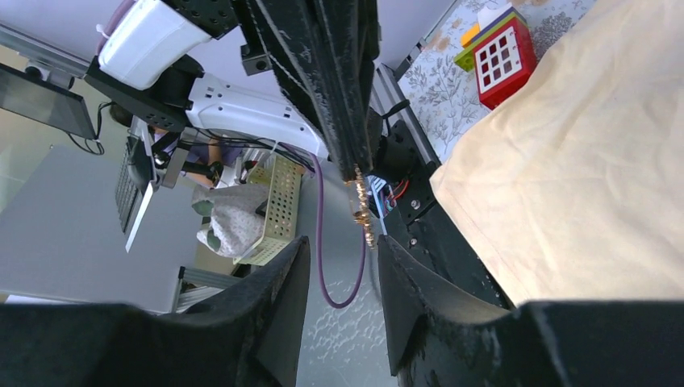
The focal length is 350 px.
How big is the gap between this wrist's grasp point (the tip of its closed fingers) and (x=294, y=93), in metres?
0.086

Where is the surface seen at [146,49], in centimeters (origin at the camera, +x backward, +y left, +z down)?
(-33.4, 19.2, -14.3)

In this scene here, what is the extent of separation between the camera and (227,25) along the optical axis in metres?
0.272

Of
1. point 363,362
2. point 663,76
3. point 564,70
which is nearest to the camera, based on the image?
point 663,76

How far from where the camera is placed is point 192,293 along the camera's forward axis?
88.98 inches

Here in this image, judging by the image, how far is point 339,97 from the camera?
0.466ft

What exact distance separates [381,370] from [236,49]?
0.637 m

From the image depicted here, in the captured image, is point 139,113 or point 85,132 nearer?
point 139,113

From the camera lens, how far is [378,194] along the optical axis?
0.610 meters

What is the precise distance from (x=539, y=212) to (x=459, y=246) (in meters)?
0.103

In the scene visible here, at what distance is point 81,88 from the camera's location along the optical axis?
68.5cm

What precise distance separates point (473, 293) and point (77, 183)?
2.431 meters

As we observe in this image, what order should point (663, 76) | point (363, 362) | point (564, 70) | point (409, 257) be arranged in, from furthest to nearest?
1. point (363, 362)
2. point (564, 70)
3. point (663, 76)
4. point (409, 257)

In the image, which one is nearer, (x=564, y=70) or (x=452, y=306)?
(x=452, y=306)

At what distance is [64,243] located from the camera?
6.264 ft

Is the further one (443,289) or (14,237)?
(14,237)

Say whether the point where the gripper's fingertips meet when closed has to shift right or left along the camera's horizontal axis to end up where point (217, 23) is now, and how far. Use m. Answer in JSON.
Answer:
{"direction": "left", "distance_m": 0.101}

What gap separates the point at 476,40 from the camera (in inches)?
18.74

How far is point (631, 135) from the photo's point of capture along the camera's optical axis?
0.305 m

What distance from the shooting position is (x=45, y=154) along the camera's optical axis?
6.874ft

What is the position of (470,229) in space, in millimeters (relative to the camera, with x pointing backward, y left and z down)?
(-419, -151, 38)

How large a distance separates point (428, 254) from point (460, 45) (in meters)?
0.337

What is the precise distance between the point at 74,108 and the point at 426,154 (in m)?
0.605

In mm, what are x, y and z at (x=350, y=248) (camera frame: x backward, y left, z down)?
(-629, -9, 92)

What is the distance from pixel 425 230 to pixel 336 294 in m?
0.223

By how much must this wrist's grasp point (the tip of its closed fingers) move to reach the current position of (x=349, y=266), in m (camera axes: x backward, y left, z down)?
(-0.462, -0.008, 0.102)

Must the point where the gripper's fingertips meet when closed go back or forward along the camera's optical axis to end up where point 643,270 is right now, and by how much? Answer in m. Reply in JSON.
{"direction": "forward", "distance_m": 0.121}
